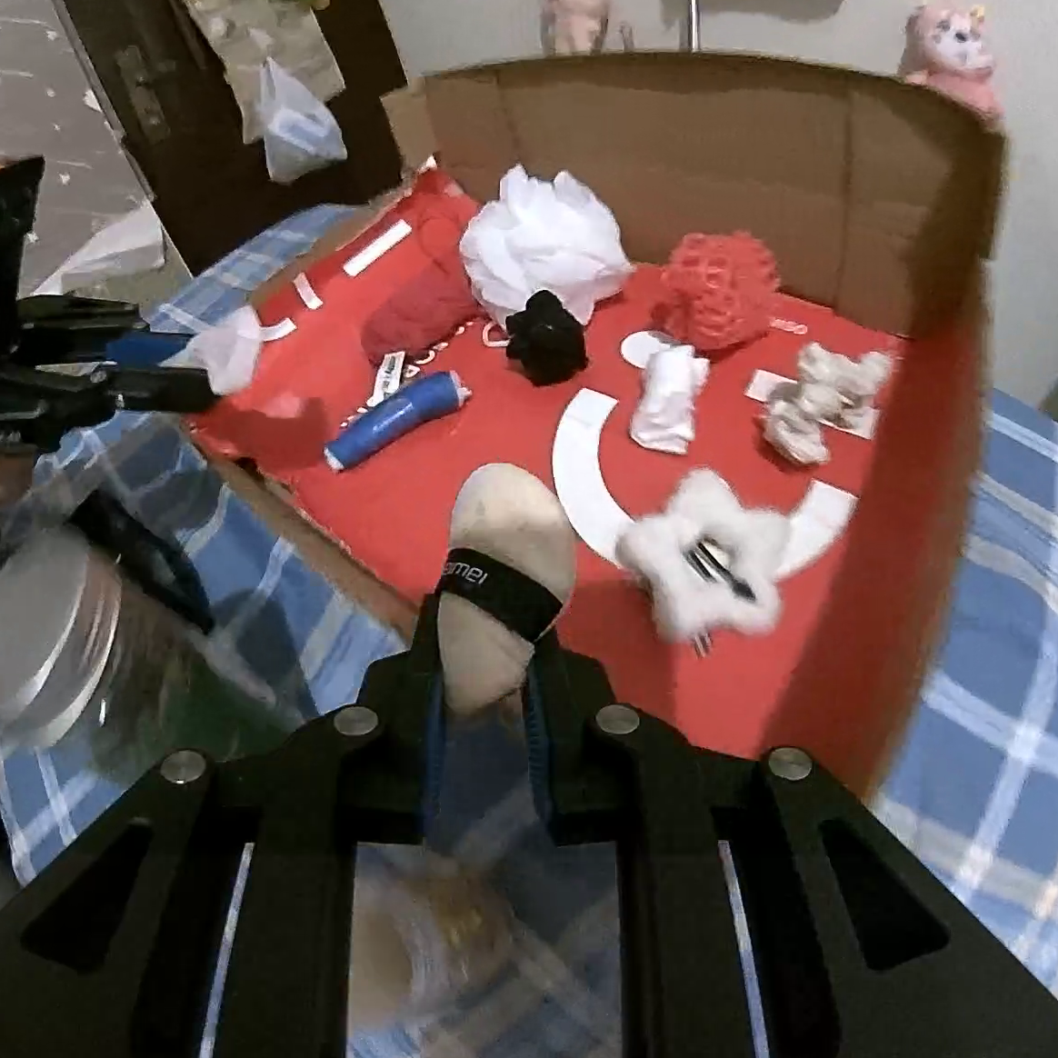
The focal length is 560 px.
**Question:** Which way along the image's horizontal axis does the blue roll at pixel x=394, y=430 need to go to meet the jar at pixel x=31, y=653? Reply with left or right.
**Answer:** Left

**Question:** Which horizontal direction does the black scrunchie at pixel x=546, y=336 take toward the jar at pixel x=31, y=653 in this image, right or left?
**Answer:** Left

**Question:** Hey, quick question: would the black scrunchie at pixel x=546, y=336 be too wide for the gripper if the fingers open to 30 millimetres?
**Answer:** Yes

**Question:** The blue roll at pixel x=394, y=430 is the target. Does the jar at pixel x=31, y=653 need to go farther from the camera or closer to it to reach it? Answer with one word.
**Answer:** Farther

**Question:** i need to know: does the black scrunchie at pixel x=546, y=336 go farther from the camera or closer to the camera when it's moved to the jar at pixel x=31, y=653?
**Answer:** Closer

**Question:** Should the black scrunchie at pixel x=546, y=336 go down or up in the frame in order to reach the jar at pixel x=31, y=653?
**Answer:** Down

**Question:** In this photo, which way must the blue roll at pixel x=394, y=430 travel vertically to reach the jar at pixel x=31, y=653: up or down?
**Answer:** Down

